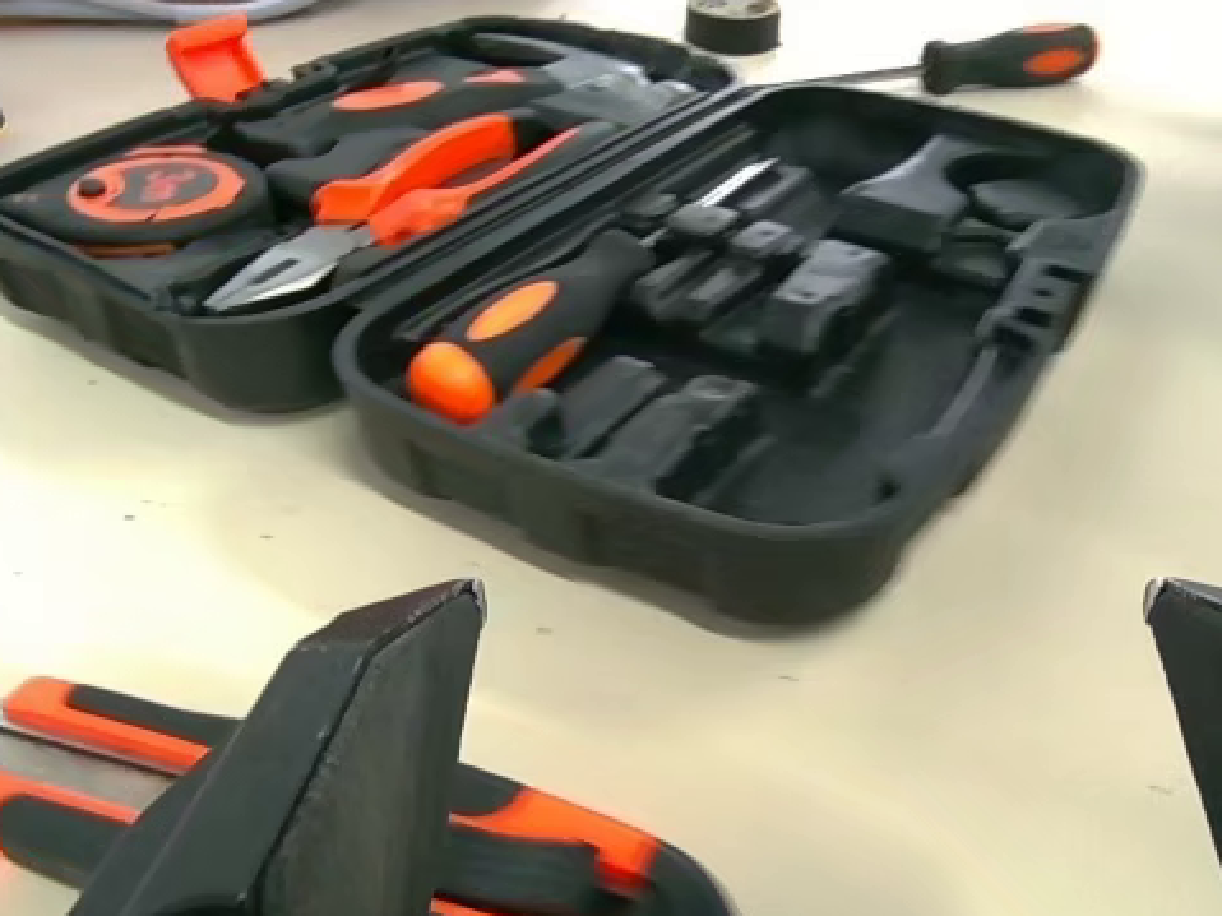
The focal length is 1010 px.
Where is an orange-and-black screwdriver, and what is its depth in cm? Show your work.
Position in the image: (519, 338)
Edges: (520, 281), (568, 363)
Size in pixels = √((568 − 520)² + (363 − 281)²) = 95 px
Real size ≈ 2.3 cm
Distance = focal length × real size / size in pixels = 1010 × 2.3 / 95 = 24.5 cm
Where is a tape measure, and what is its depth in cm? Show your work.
Position in the image: (728, 24)
Edges: (687, 22), (779, 22)
Size in pixels = 779 − 687 = 92 px
Real size ≈ 4.5 cm
Distance = focal length × real size / size in pixels = 1010 × 4.5 / 92 = 49.4 cm
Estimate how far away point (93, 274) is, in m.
0.248
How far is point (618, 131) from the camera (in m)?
0.325
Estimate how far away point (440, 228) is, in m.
0.258
